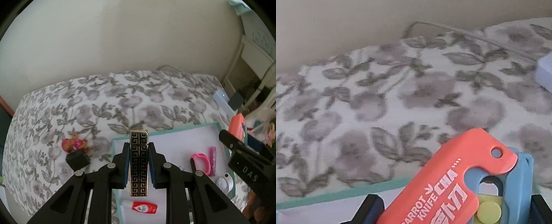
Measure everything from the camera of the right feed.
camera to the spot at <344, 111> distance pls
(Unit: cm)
34.6 centimetres.

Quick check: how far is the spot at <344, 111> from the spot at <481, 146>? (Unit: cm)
Best guess: 27.2 centimetres.

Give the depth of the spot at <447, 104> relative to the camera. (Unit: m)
0.305 metres, roughly.

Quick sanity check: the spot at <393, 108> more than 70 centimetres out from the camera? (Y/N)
N

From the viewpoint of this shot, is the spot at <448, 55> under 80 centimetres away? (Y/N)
Y

